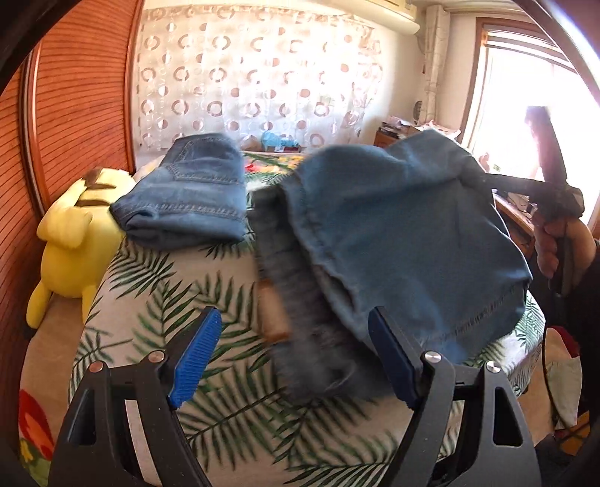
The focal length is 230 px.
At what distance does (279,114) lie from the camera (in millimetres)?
1771

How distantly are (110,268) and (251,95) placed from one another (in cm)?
194.5

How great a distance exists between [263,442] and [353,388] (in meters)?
0.07

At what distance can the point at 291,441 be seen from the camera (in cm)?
11.0

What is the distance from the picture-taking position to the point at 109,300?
0.534 feet

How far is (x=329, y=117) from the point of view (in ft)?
6.02

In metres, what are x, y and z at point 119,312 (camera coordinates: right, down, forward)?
(-0.154, 0.054, 0.157)

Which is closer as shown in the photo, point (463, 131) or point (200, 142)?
point (200, 142)

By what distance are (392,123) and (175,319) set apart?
91.26 inches

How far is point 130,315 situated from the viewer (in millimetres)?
158

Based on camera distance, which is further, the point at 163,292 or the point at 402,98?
the point at 402,98

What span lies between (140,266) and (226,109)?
1.92 metres

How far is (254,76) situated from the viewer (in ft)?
4.92

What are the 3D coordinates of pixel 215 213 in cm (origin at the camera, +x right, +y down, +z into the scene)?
(-8.6, -4.1, 24.1)

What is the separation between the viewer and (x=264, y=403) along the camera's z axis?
129 mm

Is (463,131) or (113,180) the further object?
(463,131)

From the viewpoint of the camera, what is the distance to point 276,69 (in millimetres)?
1496
